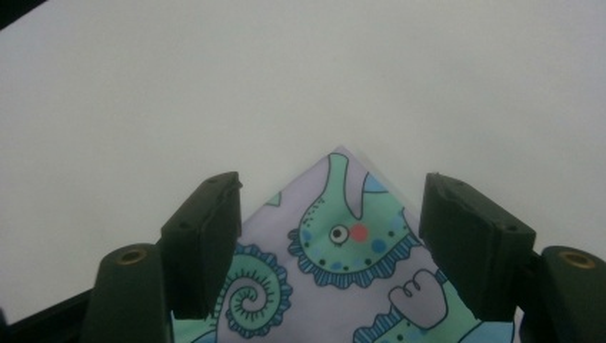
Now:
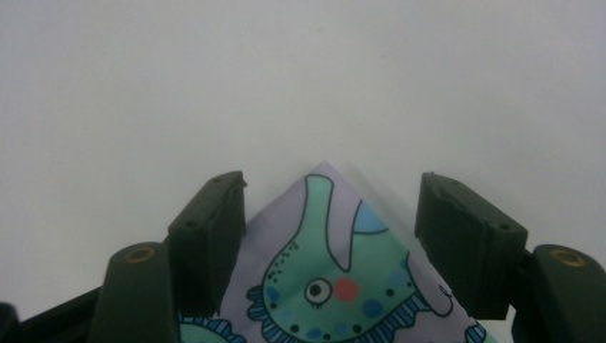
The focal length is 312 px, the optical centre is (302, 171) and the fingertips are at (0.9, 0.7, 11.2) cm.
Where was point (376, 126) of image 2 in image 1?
[379, 125]
